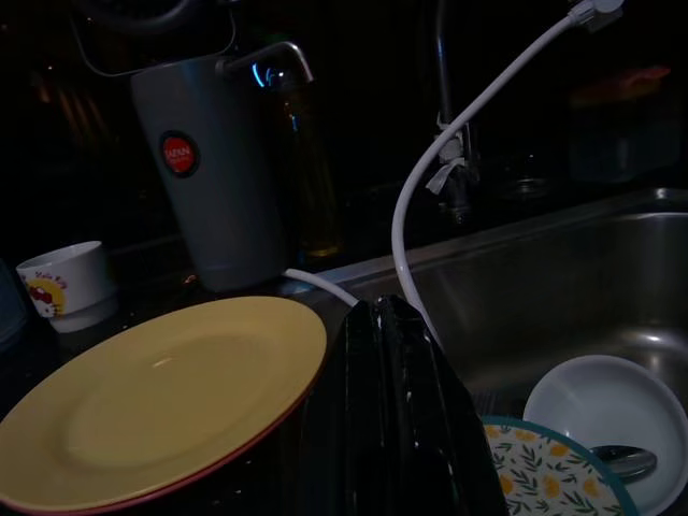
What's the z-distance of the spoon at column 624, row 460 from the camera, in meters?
0.434 meters
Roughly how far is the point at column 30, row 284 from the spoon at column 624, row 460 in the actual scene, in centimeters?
63.4 centimeters
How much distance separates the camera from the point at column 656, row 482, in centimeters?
41.2 centimeters
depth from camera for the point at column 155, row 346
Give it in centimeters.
38.3 centimeters
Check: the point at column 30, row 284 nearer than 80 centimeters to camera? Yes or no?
yes
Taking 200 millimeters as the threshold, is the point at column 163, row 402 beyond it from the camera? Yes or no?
yes
